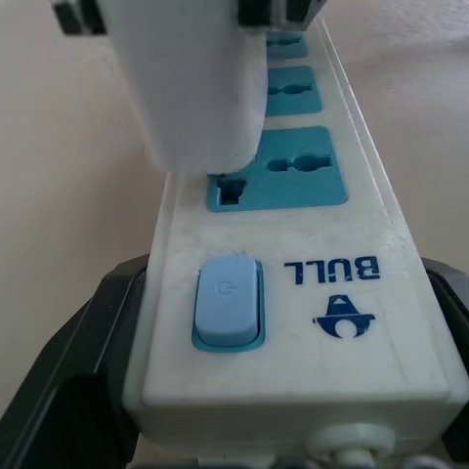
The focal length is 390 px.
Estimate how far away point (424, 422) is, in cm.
6.3
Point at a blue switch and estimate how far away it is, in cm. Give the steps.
Pixel: (229, 298)
Endpoints: (196, 301), (259, 301)
Apparent size = 259 - 196 = 63 px
Real size ≈ 1.1 cm
Depth = focal length * real size / apparent size = 390 * 1.1 / 63 = 6.8 cm
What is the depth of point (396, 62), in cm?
20.3
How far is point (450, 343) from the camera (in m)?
0.06
